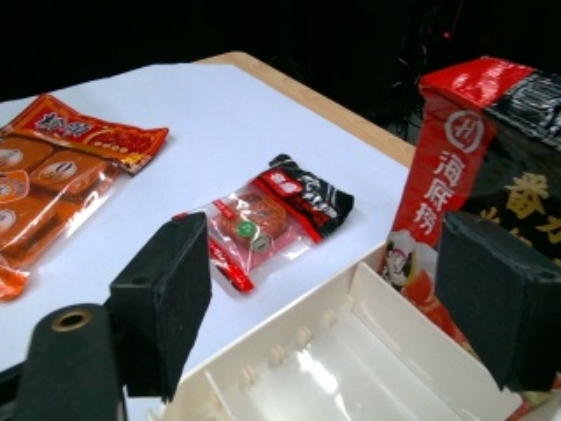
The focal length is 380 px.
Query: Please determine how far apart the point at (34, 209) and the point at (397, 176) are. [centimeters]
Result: 38.1
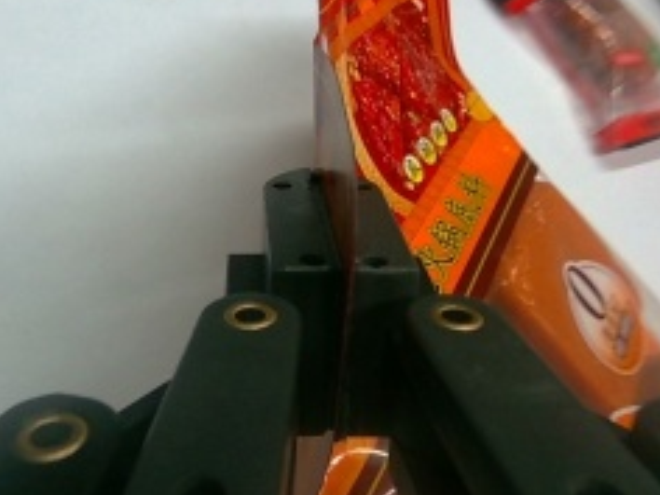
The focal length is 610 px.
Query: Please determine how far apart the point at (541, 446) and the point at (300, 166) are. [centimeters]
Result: 15.8
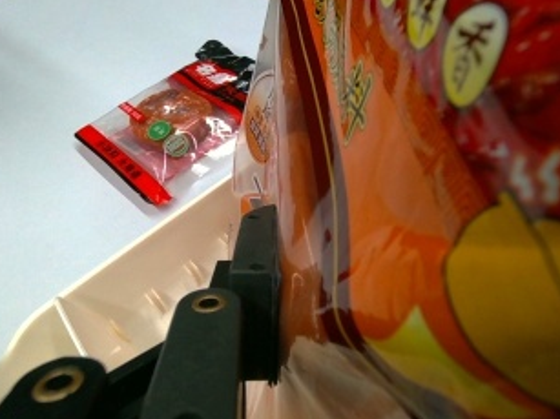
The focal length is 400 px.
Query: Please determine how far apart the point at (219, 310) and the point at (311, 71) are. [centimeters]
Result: 5.3
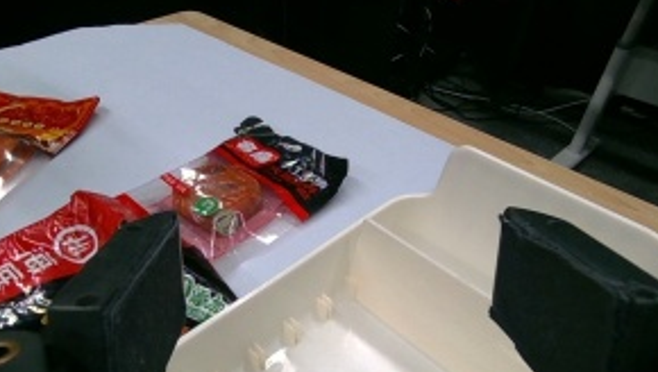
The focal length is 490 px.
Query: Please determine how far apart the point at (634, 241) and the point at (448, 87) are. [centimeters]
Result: 191.7
